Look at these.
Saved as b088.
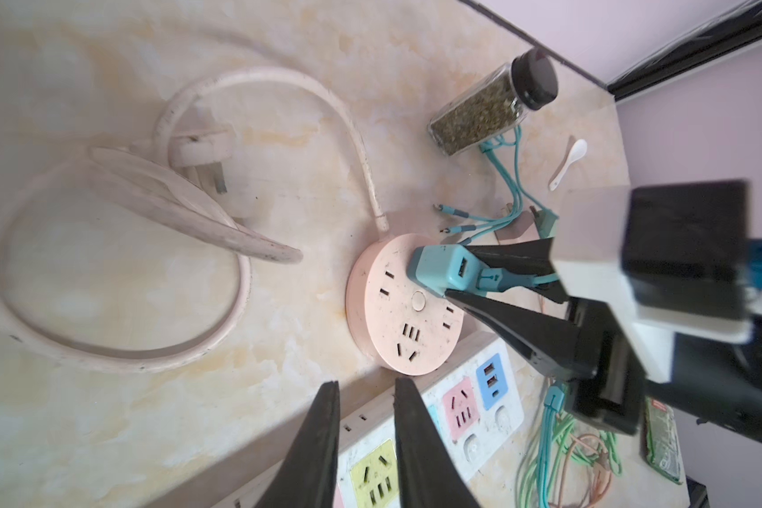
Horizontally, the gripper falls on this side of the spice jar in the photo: left
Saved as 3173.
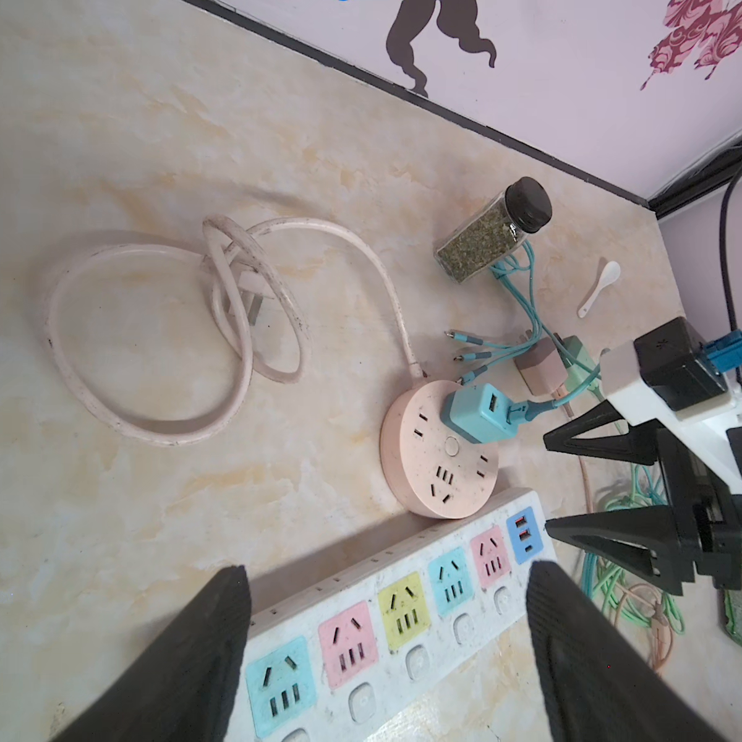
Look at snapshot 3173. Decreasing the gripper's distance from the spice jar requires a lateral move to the right.
